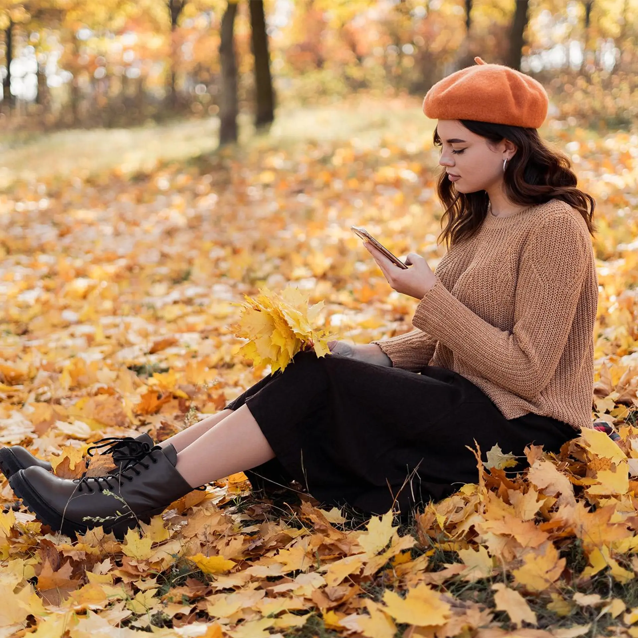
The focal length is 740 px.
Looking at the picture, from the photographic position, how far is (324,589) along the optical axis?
1988 mm

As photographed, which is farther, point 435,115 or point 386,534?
point 435,115

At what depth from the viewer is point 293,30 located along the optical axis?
30.0m

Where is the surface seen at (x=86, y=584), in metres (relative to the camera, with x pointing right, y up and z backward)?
(-0.66, -0.76, -2.12)

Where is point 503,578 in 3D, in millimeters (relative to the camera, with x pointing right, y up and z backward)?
(467, -659, -1879)

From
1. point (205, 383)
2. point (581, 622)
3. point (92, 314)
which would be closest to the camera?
point (581, 622)

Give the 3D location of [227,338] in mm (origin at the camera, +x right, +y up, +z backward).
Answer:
(-557, -117, -4527)

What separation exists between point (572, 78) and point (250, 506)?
12.7m

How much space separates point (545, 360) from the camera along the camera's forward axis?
2.22m

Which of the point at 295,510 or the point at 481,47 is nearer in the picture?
the point at 295,510

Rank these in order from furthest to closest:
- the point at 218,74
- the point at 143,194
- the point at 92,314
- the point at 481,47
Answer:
the point at 218,74 → the point at 481,47 → the point at 143,194 → the point at 92,314

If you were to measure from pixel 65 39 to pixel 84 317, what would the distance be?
80.8ft

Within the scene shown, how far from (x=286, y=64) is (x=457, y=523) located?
33.1 meters

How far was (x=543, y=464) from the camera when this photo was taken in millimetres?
2145

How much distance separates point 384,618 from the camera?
5.76 ft

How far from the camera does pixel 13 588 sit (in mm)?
2133

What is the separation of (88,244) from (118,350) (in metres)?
3.47

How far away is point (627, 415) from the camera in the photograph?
112 inches

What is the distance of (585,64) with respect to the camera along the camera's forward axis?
1405 cm

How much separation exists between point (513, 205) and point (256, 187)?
7.04 m

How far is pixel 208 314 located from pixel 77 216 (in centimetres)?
498

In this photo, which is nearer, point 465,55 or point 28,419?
point 28,419

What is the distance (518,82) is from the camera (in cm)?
231
